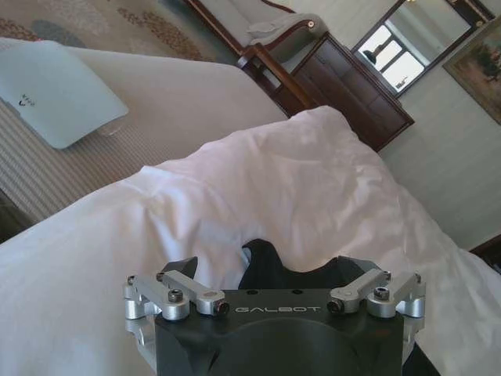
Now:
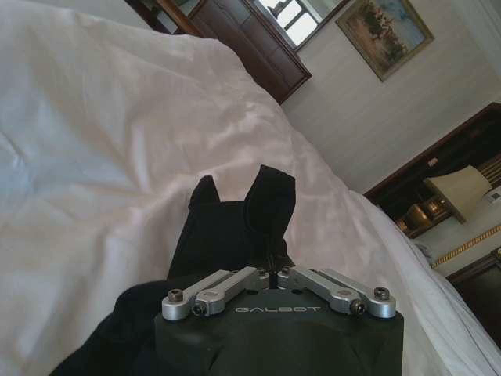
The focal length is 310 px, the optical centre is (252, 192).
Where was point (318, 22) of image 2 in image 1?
[425, 65]
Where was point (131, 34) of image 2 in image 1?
[280, 137]
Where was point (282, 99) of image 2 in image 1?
[380, 146]
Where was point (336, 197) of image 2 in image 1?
[447, 263]
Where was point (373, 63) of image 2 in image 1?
[487, 106]
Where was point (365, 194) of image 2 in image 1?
[477, 247]
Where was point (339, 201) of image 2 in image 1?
[451, 267]
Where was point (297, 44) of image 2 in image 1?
[398, 89]
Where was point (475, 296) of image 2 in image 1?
out of view
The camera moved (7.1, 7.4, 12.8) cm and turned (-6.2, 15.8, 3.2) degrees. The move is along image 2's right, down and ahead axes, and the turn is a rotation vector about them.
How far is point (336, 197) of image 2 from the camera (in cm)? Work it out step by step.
In image 1: (447, 263)
Lens distortion: small
With the camera's turn undone = (447, 263) rotated by (6.2, -15.8, -3.2) degrees = (343, 215)
Shift in y = 215 - 197 = 18 px
Pixels from centre = 215 - 192 = 23 px
Depth = (focal length · move down - pixels from centre · move ahead) / shift = (310 · 7.4 - 23 · 12.8) / 18 = (2294 - 294.4) / 18 = 1999.6 / 18 = 111.1 cm
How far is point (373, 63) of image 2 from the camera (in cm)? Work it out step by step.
In image 1: (487, 106)
Lens distortion: small
With the camera's turn undone = (487, 106) rotated by (6.2, -15.8, -3.2) degrees = (374, 75)
Shift in y = 75 - 63 = 12 px
Pixels from centre = 75 - 192 = -117 px
Depth = (focal length · move down - pixels from centre · move ahead) / shift = (310 · 7.4 - (-117) · 12.8) / 12 = (2294 - (-1497.6)) / 12 = 3791.6 / 12 = 316.0 cm
